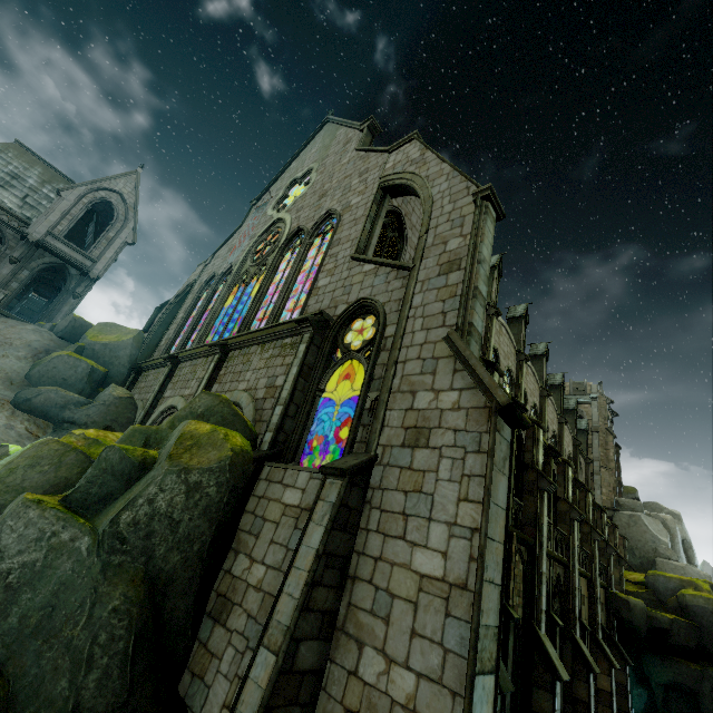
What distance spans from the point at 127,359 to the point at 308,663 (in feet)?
67.4

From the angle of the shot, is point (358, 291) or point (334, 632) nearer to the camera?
point (334, 632)

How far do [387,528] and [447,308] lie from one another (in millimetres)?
5112

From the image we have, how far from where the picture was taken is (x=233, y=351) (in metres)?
14.9

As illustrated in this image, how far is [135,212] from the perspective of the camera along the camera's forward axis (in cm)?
2817

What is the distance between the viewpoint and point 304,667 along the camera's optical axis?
18.9 feet

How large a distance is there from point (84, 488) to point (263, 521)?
363cm

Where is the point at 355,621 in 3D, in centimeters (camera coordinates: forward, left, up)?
(618, 1, -459)

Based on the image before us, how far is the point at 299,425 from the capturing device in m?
9.98

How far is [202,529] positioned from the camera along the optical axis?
22.1 ft

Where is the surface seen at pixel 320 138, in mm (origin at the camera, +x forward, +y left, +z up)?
(25047, 2544, 15302)

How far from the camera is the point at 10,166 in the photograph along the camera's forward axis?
24.9 metres

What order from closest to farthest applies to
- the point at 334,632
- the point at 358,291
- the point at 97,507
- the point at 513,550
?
the point at 334,632
the point at 97,507
the point at 358,291
the point at 513,550

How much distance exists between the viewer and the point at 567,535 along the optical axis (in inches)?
770

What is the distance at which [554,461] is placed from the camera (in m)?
21.1

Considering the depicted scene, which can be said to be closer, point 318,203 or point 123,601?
point 123,601

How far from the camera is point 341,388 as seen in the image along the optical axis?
12.5 metres

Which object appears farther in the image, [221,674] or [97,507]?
[97,507]

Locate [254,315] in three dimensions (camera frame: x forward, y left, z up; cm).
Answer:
(1644, 470, 187)

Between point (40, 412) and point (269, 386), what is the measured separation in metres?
11.3

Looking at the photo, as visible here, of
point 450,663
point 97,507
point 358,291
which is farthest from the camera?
point 358,291

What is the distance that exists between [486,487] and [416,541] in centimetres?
160

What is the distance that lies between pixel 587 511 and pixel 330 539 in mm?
25416
